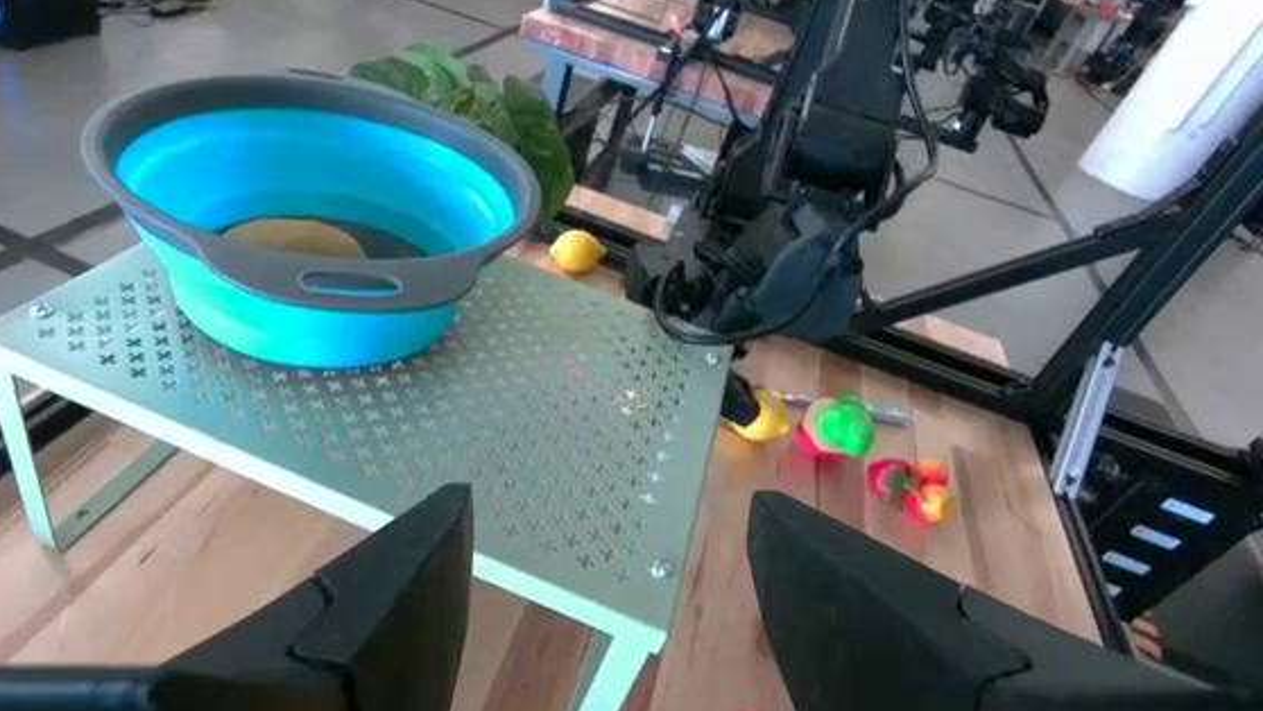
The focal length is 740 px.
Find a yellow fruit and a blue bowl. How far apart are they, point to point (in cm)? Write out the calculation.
Yellow fruit: at (576, 252), depth: about 75.7 cm
Blue bowl: at (218, 152), depth: about 38.2 cm
Difference across the image: about 20.5 cm
Depth difference = 75.7 - 38.2 = 37.5 cm
Total distance = sqrt(difference across the image^2 + depth difference^2) = sqrt(20.5^2 + 37.5^2) = 42.7 cm
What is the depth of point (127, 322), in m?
0.340
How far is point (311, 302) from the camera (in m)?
0.256
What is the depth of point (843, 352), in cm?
78.0
